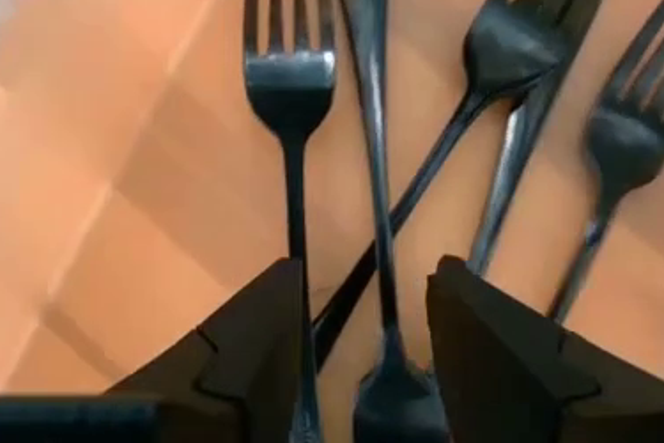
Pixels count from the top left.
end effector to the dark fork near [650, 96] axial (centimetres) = 7.3
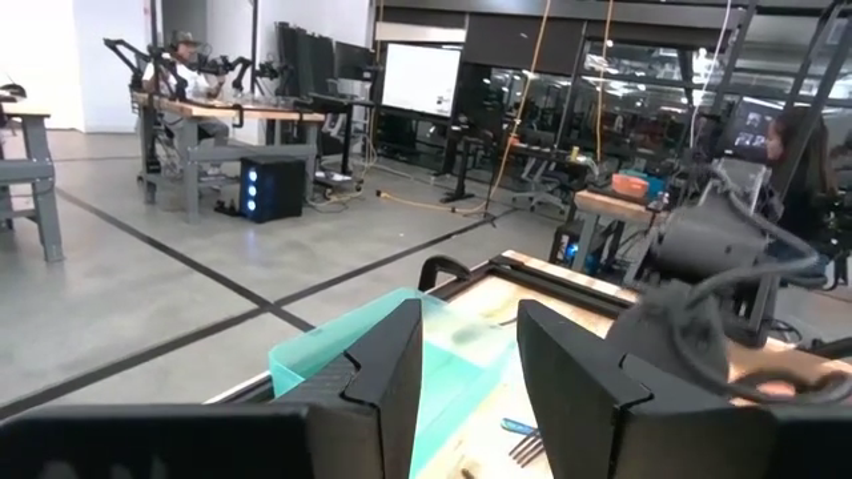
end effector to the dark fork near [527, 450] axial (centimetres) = 25.5
